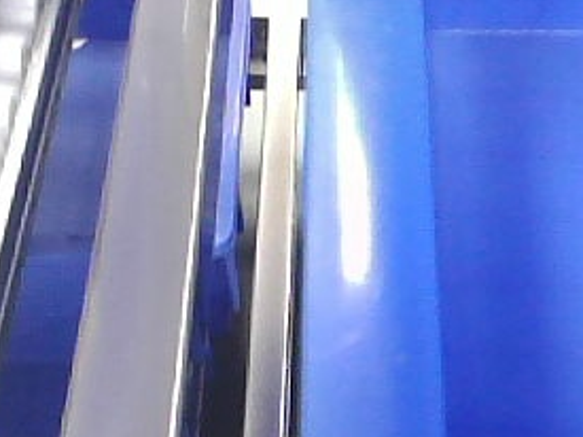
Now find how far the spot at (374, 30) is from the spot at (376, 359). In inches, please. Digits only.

2.1

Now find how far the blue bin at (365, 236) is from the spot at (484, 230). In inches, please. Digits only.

7.3

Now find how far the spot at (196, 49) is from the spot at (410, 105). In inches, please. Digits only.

11.7

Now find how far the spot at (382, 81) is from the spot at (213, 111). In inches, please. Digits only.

10.8

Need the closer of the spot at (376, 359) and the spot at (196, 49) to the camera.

spot at (376, 359)

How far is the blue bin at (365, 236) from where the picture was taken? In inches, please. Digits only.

5.0

